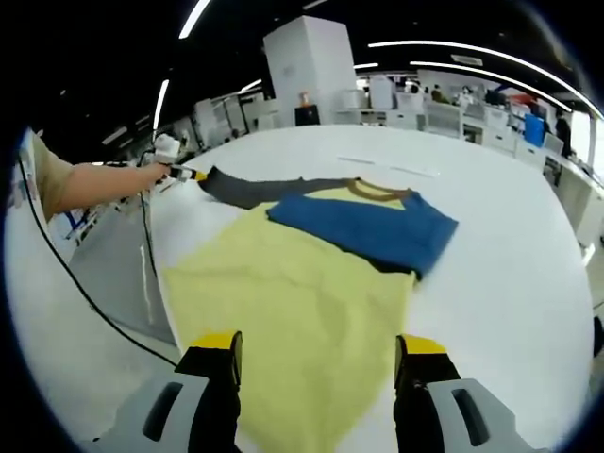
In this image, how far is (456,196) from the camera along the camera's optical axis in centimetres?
31.7

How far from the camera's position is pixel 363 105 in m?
2.17

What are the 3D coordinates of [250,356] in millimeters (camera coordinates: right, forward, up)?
(-61, 170, -115)

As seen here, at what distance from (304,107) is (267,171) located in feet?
8.01

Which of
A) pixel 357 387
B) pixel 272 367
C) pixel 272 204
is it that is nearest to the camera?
pixel 357 387

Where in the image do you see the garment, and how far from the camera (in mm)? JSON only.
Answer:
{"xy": [311, 283], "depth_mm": 229}

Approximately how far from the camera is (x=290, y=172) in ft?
1.79

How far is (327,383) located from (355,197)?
0.31 meters

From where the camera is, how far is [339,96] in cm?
247.4

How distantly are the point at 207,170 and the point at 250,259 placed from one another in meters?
0.83

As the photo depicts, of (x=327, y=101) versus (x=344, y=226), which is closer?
(x=344, y=226)

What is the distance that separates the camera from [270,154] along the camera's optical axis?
78.4 cm

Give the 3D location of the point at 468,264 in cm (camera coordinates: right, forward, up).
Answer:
(20.1, 19.8, -3.0)

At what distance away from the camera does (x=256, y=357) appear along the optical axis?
0.553 ft

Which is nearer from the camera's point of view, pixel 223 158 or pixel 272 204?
pixel 272 204

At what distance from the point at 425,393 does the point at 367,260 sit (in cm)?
19.4

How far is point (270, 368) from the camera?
0.517 feet

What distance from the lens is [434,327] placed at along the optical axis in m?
0.16
